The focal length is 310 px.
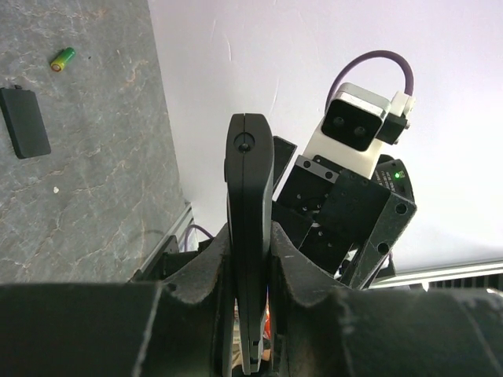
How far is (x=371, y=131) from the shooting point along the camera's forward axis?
0.768 feet

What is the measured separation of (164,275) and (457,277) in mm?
812

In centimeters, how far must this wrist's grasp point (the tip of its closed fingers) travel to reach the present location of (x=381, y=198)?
13.3

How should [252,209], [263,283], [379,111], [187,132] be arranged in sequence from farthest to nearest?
[187,132]
[379,111]
[263,283]
[252,209]

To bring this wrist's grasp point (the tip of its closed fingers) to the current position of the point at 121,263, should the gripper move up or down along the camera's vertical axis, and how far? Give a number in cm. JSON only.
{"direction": "down", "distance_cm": 7.8}

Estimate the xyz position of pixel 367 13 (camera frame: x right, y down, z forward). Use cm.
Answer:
(26.3, -41.6, 72.2)

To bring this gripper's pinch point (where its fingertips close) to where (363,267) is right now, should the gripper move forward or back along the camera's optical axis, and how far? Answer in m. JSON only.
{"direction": "forward", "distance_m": 0.059}

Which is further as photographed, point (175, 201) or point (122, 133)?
point (175, 201)

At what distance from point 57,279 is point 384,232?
0.935 feet

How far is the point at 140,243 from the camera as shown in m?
0.476

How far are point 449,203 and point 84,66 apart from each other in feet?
2.900

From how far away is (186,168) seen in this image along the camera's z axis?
0.792 metres

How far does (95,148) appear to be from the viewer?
14.79 inches

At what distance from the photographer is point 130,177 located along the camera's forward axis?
0.467m

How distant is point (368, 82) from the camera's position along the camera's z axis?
759 mm

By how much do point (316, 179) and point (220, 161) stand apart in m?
0.560

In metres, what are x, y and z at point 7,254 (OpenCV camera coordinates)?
(-0.187, 0.049, 0.229)

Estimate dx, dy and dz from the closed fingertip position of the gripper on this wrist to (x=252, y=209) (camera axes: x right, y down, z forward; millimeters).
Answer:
(1, -13, -59)

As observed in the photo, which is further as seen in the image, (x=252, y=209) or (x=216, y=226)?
(x=216, y=226)

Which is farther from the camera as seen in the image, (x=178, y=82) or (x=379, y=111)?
(x=178, y=82)

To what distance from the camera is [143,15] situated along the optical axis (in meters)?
0.633

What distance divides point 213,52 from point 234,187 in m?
0.730

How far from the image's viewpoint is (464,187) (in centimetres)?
81.7

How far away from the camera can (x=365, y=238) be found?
0.242 m

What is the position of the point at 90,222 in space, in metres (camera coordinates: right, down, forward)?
(-0.187, 0.038, 0.345)

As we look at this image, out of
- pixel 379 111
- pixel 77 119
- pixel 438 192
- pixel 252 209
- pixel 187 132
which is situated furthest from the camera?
pixel 438 192

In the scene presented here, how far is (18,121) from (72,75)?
4.68 inches
